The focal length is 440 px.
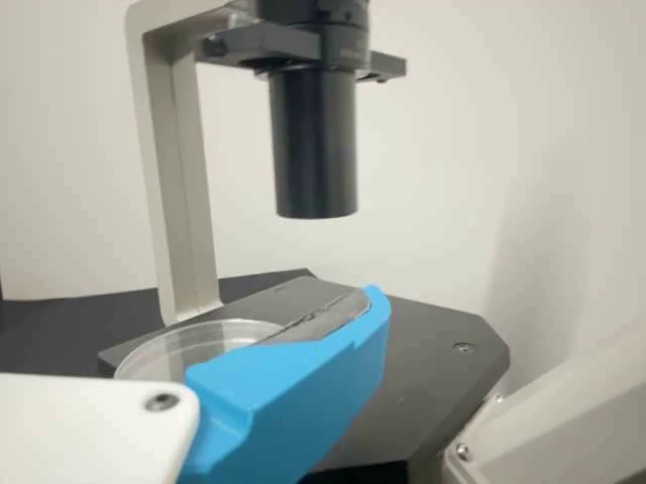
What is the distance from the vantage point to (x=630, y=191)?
32.0 centimetres

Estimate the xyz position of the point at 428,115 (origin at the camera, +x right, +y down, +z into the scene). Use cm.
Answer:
(10.6, -12.4, 42.9)

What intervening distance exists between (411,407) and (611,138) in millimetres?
266

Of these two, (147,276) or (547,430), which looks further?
(147,276)

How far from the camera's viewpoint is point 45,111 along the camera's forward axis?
0.690 meters

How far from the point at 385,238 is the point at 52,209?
0.573 metres

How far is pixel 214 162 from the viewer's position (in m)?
0.642

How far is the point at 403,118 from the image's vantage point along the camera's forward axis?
450 mm

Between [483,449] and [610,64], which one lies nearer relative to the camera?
[483,449]

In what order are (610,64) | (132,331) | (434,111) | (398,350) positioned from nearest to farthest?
(398,350)
(610,64)
(434,111)
(132,331)

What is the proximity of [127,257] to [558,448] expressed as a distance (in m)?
0.755

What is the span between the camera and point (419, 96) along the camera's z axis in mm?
433

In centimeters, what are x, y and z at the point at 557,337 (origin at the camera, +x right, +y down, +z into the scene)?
(20.0, 7.9, 37.2)

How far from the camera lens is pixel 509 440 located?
17.9 centimetres

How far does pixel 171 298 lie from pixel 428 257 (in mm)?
265

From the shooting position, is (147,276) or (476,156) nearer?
(476,156)

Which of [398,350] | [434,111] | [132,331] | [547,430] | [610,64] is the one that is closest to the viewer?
[547,430]

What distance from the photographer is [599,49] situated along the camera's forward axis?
31.9 centimetres

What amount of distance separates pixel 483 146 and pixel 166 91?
268mm

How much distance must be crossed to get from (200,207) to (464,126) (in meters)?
0.249

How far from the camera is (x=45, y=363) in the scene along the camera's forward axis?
567 millimetres

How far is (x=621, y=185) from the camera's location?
12.73 inches

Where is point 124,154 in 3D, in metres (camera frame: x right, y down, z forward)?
(-0.320, -0.145, 0.730)
